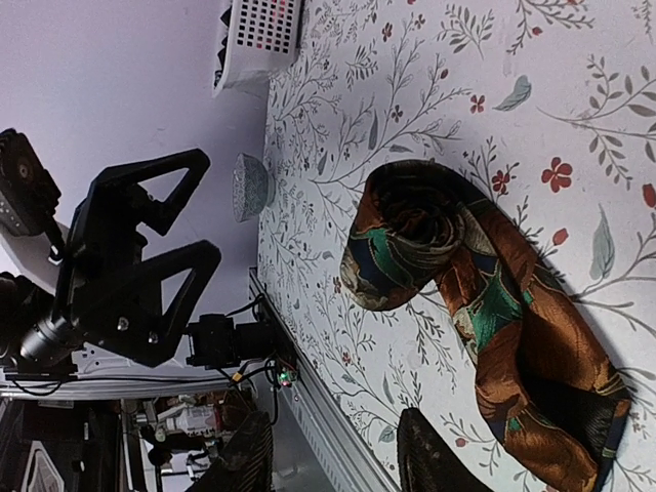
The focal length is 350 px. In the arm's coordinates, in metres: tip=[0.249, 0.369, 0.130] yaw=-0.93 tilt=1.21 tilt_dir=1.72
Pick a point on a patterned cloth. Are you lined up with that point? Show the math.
Patterned cloth: pixel (551, 395)
Where the gripper would land if lowered straight down: (550, 351)
Offset right in the picture ≈ 0.006 m
Offset up in the picture ≈ -0.020 m
Picture right, in the arm's axes = (cos(yaw), sin(yaw)) = (cos(-0.93), sin(-0.93)) = (0.598, -0.802)
Picture up, in the arm's axes = (-sin(yaw), cos(yaw)) = (0.802, 0.598)
Move = offset right × picture right + offset up × picture up = 0.006 × (0.598, -0.802) + (-0.020) × (0.802, 0.598) = (-0.012, -0.017) m
Goal = tip + move = (0.249, 0.369) + (-0.012, -0.017) = (0.237, 0.352) m
Distance to move = √((-0.012)² + (-0.017)²) = 0.021 m
Lined up (within 0.02 m)? 0.021 ≥ 0.02, so no
